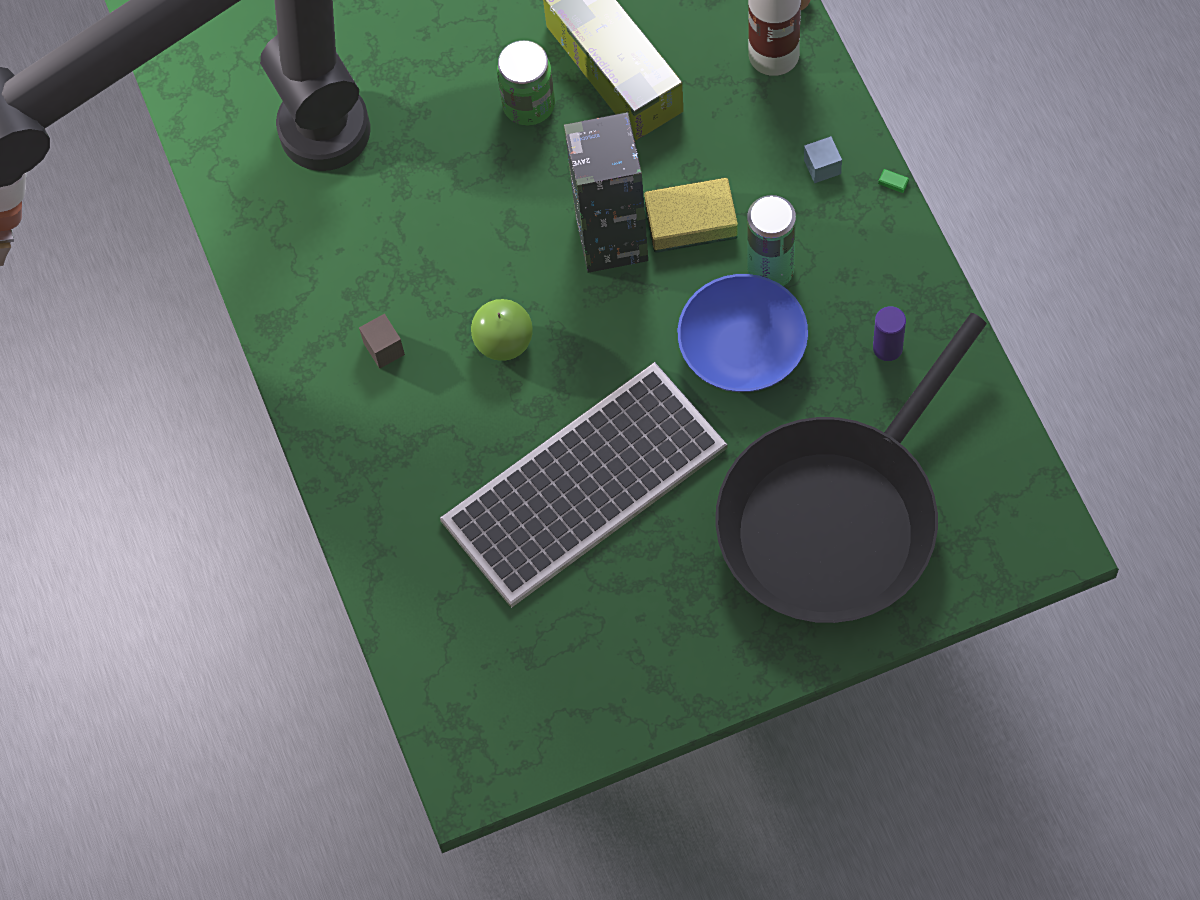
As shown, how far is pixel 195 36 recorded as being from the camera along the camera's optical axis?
333.3 centimetres

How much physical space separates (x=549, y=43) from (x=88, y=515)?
0.961m

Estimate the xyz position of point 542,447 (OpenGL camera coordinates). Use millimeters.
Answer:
(-64, 3, -3080)

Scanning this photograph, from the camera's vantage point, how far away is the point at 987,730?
3.564m

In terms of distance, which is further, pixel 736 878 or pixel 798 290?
pixel 736 878

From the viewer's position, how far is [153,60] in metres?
3.323

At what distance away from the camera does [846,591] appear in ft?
9.858

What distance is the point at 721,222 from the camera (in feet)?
10.359

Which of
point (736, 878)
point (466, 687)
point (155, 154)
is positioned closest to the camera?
point (466, 687)

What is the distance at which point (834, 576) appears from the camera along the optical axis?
3.012 m

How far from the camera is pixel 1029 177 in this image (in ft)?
12.729

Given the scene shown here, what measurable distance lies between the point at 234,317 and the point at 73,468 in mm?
691

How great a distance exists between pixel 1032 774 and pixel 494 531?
2.931ft

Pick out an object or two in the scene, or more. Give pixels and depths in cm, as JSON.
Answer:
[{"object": "block", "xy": [822, 159], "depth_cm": 318.5}, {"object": "keyboard", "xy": [583, 484], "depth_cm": 305.7}]

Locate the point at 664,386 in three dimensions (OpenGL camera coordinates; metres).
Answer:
(0.072, 0.071, -3.099)

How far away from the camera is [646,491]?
120.06 inches

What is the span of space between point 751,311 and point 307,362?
507 millimetres

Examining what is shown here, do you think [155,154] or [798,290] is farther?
[155,154]
